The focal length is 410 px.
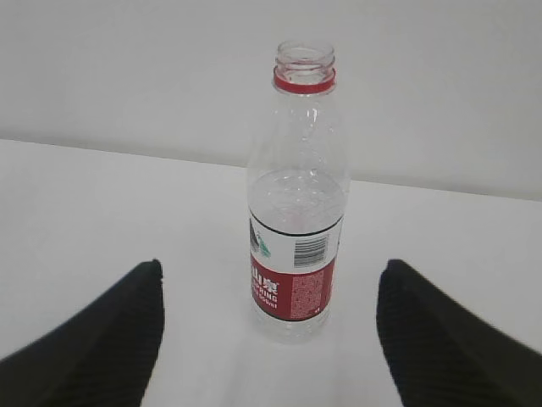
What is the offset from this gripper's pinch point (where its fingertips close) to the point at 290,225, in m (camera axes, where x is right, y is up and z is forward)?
(0.012, 0.003, 0.124)

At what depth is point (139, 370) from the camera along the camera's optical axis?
99 mm

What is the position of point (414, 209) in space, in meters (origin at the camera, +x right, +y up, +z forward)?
(0.154, -0.023, 0.454)

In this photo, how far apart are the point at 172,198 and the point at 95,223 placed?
81 mm

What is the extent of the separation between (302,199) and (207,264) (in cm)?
18.3

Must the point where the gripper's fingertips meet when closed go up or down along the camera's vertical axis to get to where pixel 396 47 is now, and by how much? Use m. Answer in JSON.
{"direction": "up", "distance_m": 0.161}

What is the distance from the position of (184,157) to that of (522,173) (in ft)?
1.31

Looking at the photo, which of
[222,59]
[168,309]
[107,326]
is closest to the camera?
[107,326]

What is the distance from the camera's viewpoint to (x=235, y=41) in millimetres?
425

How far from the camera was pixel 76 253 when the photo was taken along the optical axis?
0.40 meters

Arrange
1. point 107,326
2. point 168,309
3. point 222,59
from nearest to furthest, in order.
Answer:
point 107,326, point 168,309, point 222,59

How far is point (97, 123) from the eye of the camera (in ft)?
1.72

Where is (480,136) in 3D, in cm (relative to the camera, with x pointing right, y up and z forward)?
(22.2, 5.4, 44.7)

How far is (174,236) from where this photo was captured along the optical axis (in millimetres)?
416

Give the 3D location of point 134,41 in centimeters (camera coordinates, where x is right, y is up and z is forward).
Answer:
(-14.8, 15.6, 44.5)

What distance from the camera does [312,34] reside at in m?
0.41

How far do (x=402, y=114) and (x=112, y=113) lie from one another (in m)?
0.34

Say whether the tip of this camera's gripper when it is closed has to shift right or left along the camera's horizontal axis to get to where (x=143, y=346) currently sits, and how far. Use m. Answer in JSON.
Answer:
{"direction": "left", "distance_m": 0.030}

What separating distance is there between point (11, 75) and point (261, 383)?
455mm

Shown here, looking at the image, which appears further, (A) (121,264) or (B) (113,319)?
(A) (121,264)

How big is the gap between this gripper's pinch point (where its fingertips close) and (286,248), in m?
0.14

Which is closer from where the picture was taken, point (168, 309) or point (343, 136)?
point (168, 309)

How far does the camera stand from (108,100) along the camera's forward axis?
499 millimetres

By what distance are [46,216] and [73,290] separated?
11.1 cm

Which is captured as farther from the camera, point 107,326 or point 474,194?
point 474,194

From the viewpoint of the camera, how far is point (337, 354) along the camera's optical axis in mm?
322

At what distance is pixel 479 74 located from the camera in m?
0.41
